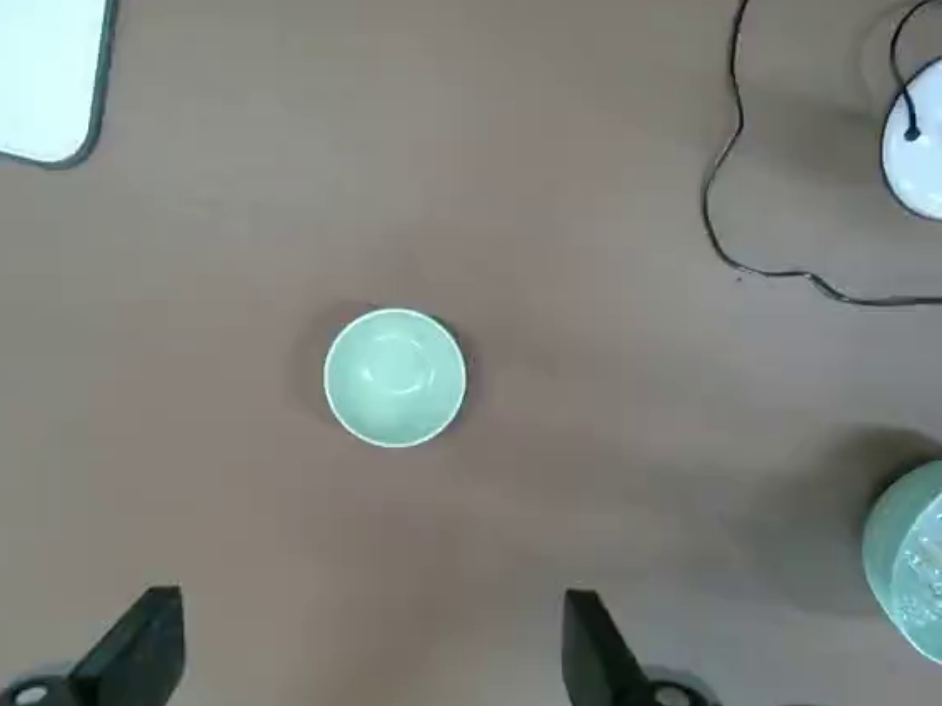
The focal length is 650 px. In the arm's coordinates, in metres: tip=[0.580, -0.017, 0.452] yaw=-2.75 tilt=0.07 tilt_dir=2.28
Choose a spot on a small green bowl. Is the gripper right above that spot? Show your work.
Small green bowl: pixel (395, 374)
Spot straight below the gripper: (400, 353)
Error right in the image ≈ -0.004 m
Error up in the image ≈ -0.020 m
Image right, in the arm's axes = (cos(yaw), sin(yaw)) = (cos(-2.75), sin(-2.75)) = (-0.924, -0.382)
Image up, in the arm's axes = (-sin(yaw), cos(yaw)) = (0.382, -0.924)
Move = error right × image right + error up × image up = -0.004 × (-0.924, -0.382) + (-0.020) × (0.382, -0.924) = (-0.004, 0.020) m
Target = tip + move = (0.580, -0.017) + (-0.004, 0.020) = (0.576, 0.003) m
Length of the move = √((-0.004)² + 0.020²) = 0.02040 m
Lined up (within 0.02 m)? 0.02040 ≥ 0.02, so no
